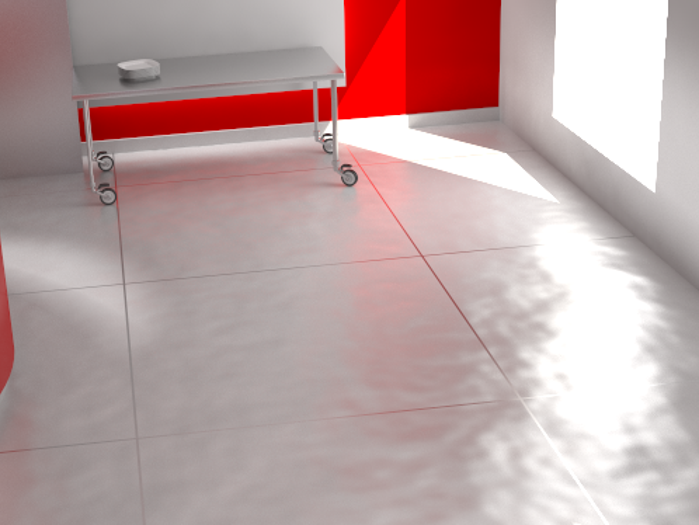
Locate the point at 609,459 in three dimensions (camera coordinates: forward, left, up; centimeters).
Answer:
(457, -91, -70)

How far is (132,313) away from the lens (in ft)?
18.9

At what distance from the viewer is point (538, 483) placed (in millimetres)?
4428

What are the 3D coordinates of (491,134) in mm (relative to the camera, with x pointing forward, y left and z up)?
(8226, -920, 839)

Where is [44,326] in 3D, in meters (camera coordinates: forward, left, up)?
(5.64, 1.40, -0.30)

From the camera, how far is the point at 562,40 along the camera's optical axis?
734cm

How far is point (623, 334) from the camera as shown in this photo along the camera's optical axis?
18.0 ft

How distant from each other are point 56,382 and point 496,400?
179 centimetres

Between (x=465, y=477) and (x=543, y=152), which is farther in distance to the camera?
(x=543, y=152)

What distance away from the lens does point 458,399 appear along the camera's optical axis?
4.98 meters

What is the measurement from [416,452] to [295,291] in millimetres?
1536

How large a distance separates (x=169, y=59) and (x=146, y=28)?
9.3 inches

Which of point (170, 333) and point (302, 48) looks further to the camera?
point (302, 48)

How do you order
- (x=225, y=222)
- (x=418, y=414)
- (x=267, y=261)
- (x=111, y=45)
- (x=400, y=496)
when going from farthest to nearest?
(x=111, y=45) > (x=225, y=222) > (x=267, y=261) > (x=418, y=414) > (x=400, y=496)

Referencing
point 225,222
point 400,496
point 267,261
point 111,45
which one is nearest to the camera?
point 400,496

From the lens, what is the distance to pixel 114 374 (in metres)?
5.20

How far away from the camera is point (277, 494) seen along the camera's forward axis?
4364mm

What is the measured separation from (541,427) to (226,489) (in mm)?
1219

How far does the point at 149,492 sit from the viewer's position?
438 cm

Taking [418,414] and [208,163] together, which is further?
[208,163]

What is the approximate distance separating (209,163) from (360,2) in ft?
4.71

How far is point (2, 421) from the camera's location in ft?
15.9

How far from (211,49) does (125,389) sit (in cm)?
316
